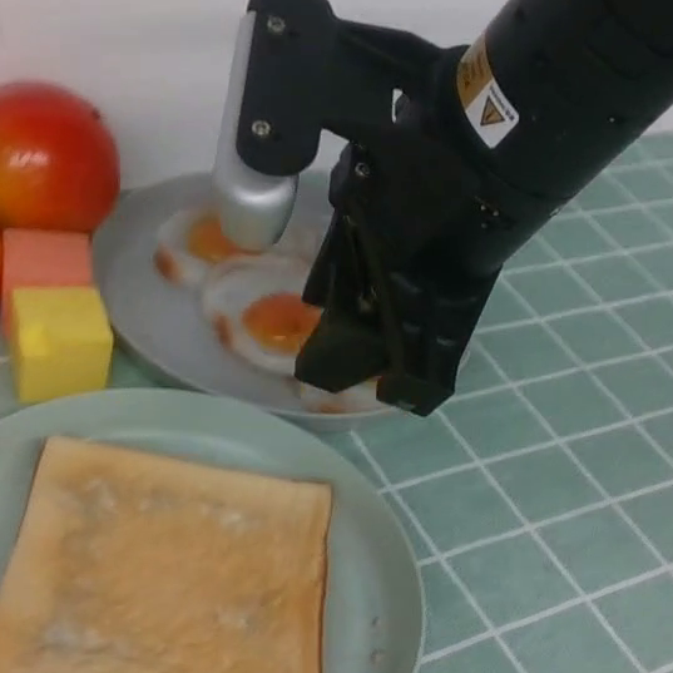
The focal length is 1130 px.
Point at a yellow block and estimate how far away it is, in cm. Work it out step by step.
Pixel: (59, 337)
Opposite edges: (55, 289), (67, 393)
Apparent size = sqrt((67 - 55)^2 + (393 - 289)^2) = 105 px
Physical size ≈ 4.3 cm
Distance = focal length * physical size / apparent size = 1130 * 4.3 / 105 = 46.3 cm
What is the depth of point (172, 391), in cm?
45.7
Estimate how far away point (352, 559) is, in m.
0.439
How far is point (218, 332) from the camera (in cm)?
51.3
